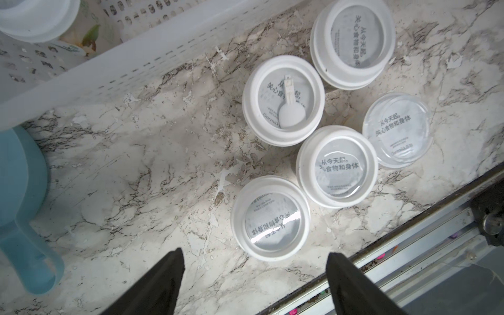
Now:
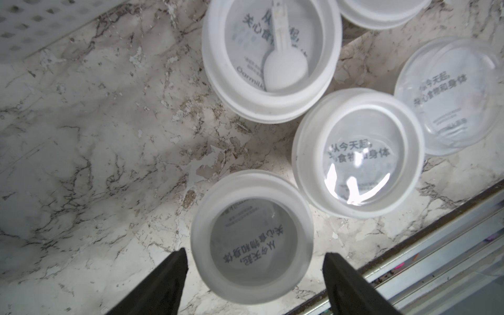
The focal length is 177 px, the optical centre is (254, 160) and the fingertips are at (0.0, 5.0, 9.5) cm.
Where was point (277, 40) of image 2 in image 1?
[287, 98]
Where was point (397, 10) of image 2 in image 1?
[358, 81]
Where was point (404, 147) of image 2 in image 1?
[366, 162]
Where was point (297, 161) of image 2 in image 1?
[299, 170]
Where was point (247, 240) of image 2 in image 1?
[267, 221]
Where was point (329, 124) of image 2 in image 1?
[319, 147]
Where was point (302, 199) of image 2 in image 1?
[302, 193]
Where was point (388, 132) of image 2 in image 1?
[357, 153]
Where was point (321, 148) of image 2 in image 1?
[313, 163]
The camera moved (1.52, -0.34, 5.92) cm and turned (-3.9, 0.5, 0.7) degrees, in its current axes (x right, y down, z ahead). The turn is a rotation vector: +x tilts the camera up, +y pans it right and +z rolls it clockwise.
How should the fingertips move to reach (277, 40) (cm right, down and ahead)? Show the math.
Same point in image 1: (287, 98)
Lens distortion: small
With the camera's turn undone = (287, 98) rotated by (3.9, -0.5, -0.7) degrees = (285, 84)
Shift in y = 84 − 40 = 44 px
Pixels from centre = 84 − 160 = -76 px
Depth = (focal length × move down − pixels from centre × move ahead) ÷ shift = (177 × (-0.34) − (-76) × 5.92) ÷ 44 = (-60.18 − (-449.92)) ÷ 44 = 389.74 ÷ 44 = 8.9 cm
Right of the camera ≈ 1.1 cm
Down from the camera ≈ -5.7 cm
Offset = (right, down, depth) − fingertips = (1.1, -5.7, 8.9) − (0.0, 5.0, 9.5) = (1.1, -10.7, -0.6) cm
Between the fingers? no
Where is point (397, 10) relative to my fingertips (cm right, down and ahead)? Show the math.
Same point in image 1: (358, 81)
Lens distortion: small
With the camera's turn undone = (358, 81) rotated by (3.9, -0.5, -0.7) degrees = (358, 65)
Shift in y = 65 − 10 = 55 px
Pixels from centre = 65 − 160 = -95 px
Depth = (focal length × move down − pixels from centre × move ahead) ÷ shift = (177 × (-0.34) − (-95) × 5.92) ÷ 55 = (-60.18 − (-562.4)) ÷ 55 = 502.22 ÷ 55 = 9.1 cm
Right of the camera ≈ 7.4 cm
Down from the camera ≈ -7.3 cm
Offset = (right, down, depth) − fingertips = (7.4, -7.3, 9.1) − (0.0, 5.0, 9.5) = (7.4, -12.3, -0.4) cm
Between the fingers? no
